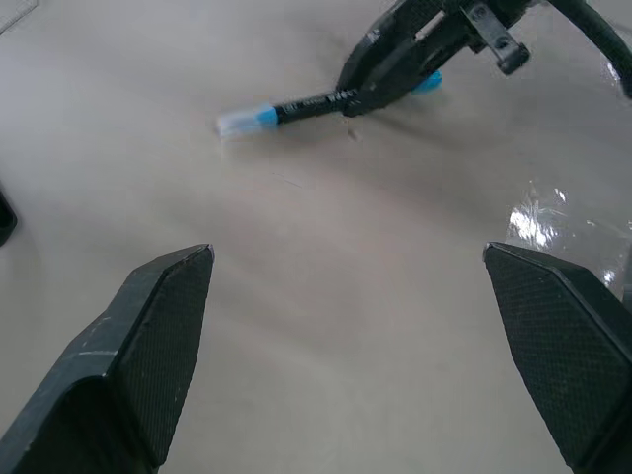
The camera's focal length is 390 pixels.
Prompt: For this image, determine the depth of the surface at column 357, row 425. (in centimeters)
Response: 16.3 cm

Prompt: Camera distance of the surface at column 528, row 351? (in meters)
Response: 0.081 m

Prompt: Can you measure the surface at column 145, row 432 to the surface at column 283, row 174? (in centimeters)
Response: 15.8 cm

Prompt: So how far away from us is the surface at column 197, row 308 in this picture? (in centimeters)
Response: 8.7 cm

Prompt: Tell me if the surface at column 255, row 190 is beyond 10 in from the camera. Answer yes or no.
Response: no

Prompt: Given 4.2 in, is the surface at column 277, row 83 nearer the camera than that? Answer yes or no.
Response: no

